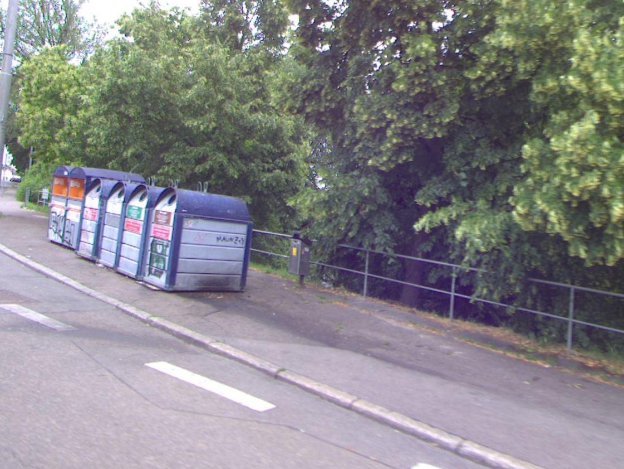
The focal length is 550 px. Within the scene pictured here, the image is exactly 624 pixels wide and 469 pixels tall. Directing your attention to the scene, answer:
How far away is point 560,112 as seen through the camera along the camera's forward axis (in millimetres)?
6533

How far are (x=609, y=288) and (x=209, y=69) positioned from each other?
10646mm

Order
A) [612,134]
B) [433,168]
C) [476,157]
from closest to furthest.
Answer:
[612,134]
[476,157]
[433,168]

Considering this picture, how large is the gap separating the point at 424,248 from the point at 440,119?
8.54ft

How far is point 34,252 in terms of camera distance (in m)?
12.9

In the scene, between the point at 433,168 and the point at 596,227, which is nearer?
the point at 596,227

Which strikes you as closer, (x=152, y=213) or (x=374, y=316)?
(x=374, y=316)

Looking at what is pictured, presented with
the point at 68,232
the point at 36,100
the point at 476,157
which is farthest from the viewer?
the point at 36,100

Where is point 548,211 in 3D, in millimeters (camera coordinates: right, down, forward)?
(2713, -254, 6076)

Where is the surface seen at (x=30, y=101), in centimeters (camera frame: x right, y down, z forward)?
(-1153, -530, 2392)

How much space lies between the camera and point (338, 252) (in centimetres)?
1209

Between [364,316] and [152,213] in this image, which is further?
[152,213]

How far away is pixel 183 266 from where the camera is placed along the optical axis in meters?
9.48

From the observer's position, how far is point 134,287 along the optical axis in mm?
9704

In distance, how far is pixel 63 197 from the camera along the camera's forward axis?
14.2 m

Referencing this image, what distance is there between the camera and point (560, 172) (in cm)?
618

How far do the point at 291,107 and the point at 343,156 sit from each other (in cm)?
148

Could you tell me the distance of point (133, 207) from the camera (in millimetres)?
10614

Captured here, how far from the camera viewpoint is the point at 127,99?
1467 centimetres

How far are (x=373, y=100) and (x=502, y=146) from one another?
230 centimetres

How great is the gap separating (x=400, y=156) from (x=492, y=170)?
4.95 feet

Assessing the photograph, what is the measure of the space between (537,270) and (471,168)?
2.08 m

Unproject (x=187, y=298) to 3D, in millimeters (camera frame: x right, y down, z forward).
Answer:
(-2000, 985, 9239)
